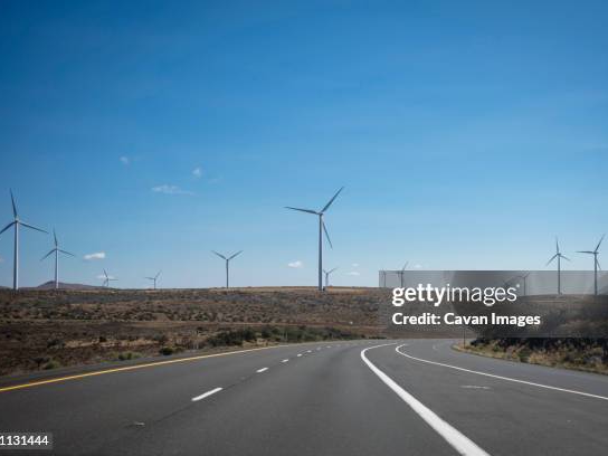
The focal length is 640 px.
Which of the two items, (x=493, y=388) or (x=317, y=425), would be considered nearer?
(x=317, y=425)

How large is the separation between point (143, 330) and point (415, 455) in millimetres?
54180

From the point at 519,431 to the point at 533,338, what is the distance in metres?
36.0

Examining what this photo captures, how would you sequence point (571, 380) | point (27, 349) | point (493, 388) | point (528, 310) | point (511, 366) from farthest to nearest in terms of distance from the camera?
1. point (528, 310)
2. point (27, 349)
3. point (511, 366)
4. point (571, 380)
5. point (493, 388)

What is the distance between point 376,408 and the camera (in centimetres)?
1119

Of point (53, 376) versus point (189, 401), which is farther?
point (53, 376)

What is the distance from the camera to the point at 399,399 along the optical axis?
1260 centimetres

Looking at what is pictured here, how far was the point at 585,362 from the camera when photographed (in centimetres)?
2811

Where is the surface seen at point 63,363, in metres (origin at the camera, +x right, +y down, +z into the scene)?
(-8.84, 4.99, 23.85)

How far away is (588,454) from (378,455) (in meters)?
2.37

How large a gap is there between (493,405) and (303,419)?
3.98 meters

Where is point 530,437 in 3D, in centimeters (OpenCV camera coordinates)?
(291, 270, 823)

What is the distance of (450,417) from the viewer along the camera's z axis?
10.1 meters

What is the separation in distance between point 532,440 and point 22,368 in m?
19.5

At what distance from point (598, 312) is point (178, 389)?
37.4 meters

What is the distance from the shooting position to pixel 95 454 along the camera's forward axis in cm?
693

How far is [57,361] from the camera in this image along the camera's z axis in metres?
24.3

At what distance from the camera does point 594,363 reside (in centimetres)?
2706

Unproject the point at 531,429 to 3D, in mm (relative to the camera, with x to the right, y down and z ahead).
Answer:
(3151, 2795, 8858)

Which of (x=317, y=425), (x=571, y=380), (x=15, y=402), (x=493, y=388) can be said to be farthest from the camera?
(x=571, y=380)

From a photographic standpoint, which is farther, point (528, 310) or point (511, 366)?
point (528, 310)

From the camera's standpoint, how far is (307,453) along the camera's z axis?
7.19 meters

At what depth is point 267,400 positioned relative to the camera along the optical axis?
39.7 ft
